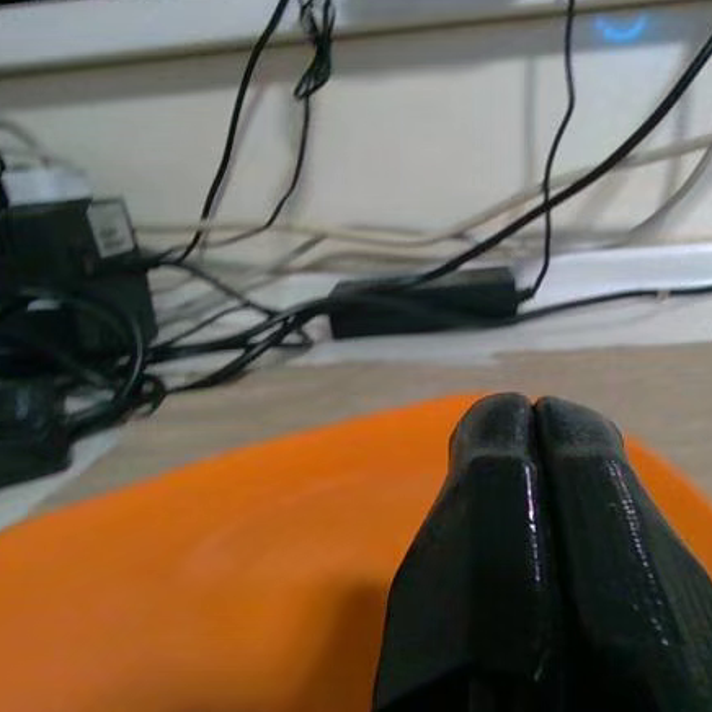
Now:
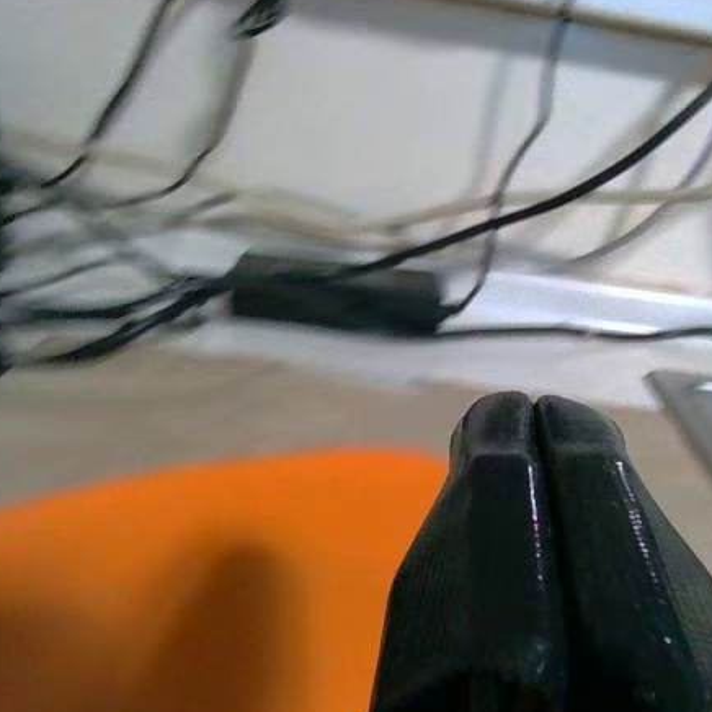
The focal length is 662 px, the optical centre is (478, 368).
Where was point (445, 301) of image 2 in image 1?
[519, 288]
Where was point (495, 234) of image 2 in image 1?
[550, 220]
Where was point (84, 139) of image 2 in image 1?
[198, 219]
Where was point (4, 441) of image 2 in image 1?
[167, 441]
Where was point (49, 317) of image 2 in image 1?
[190, 356]
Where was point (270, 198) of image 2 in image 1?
[352, 233]
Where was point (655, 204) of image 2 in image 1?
[697, 154]
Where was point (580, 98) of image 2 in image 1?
[608, 78]
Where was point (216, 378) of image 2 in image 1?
[325, 379]
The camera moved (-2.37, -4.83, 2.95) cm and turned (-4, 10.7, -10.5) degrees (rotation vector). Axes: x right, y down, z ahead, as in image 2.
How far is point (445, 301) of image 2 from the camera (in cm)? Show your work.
Same point in image 1: (519, 288)
Lens distortion: small
Corrected for the turn = (519, 288) rotated by (4, -10.7, 10.5) degrees = (414, 238)
Parallax in y = 238 - 301 = -63 px
Pixels from centre = 238 - 368 = -130 px
Depth = (focal length · move down - pixels from centre · move ahead) / parallax = (662 · (-4.83) - (-130) · 2.95) / (-63) = (-3197.46 - (-383.5)) / (-63) = -2813.96 / (-63) = 44.7 cm
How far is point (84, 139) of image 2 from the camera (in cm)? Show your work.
Same point in image 1: (198, 219)
Lens distortion: small
Corrected for the turn = (198, 219) rotated by (4, -10.7, 10.5) degrees = (72, 84)
Parallax in y = 84 - 139 = -55 px
Pixels from centre = 84 - 368 = -284 px
Depth = (focal length · move down - pixels from centre · move ahead) / parallax = (662 · (-4.83) - (-284) · 2.95) / (-55) = (-3197.46 - (-837.8)) / (-55) = -2359.66 / (-55) = 42.9 cm
